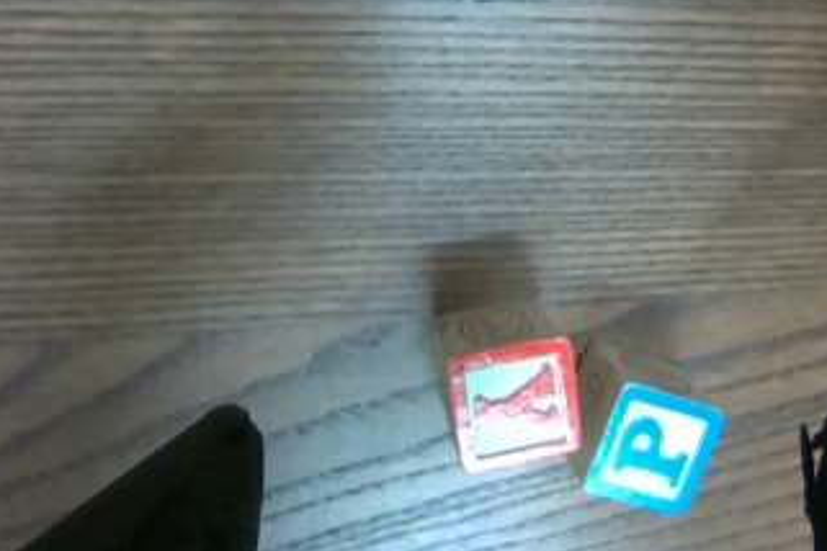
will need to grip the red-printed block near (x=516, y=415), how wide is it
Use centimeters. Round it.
Approximately 3cm.
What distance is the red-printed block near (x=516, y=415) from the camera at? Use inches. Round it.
Approximately 8in.
